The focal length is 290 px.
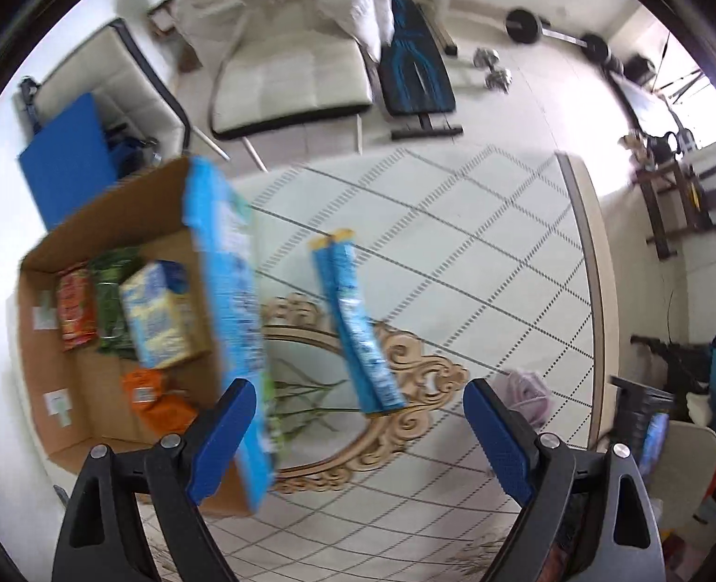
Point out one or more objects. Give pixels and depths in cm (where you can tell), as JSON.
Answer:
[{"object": "purple cloth", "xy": [526, 394], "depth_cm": 24.4}, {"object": "orange packet", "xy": [157, 398], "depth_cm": 20.0}, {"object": "green packet", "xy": [111, 300], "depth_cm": 21.0}, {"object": "long blue packet", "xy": [356, 328], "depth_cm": 23.5}, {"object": "red packet", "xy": [76, 310]}, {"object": "table", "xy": [449, 244], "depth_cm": 26.1}]

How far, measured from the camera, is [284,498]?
247 millimetres

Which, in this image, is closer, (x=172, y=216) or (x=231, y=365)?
(x=231, y=365)

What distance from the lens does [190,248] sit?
25.0 cm

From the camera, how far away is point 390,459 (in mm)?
251

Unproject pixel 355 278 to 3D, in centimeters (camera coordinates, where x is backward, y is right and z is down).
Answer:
(-24.2, -0.2, -1.1)

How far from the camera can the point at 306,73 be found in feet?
1.888

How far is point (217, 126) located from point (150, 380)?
646 mm

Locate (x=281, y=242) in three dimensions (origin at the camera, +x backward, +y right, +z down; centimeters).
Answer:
(-26.0, -7.2, -4.6)

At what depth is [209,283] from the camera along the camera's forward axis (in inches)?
5.77

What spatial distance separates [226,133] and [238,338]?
646mm

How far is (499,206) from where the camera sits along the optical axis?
0.262 metres

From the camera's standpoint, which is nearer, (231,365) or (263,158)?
(231,365)

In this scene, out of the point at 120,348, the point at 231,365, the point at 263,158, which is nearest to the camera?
the point at 231,365

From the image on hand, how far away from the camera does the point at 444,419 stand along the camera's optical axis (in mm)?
253

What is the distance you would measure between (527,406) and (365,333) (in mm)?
184

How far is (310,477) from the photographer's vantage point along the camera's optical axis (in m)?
0.249

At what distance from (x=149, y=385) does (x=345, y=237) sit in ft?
0.733
